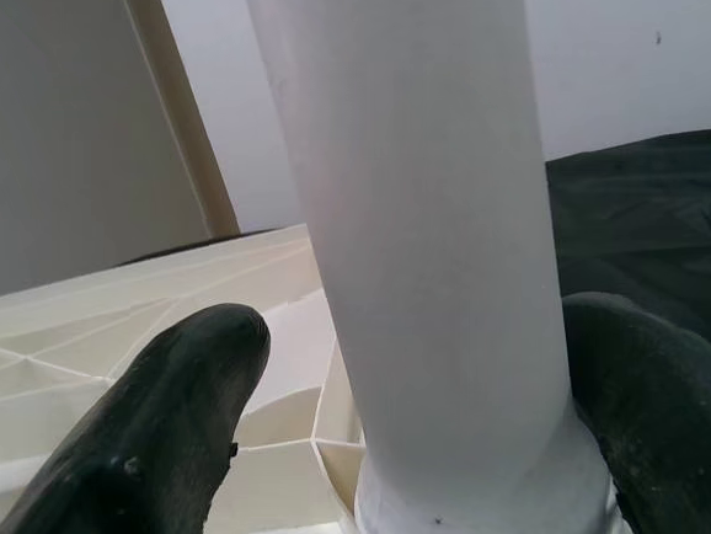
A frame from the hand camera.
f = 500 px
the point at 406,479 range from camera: 7.6 cm
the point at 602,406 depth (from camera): 7.5 cm
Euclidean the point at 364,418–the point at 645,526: 4.3 cm
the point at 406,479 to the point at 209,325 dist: 4.1 cm
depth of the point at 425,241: 6.1 cm
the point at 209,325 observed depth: 8.6 cm
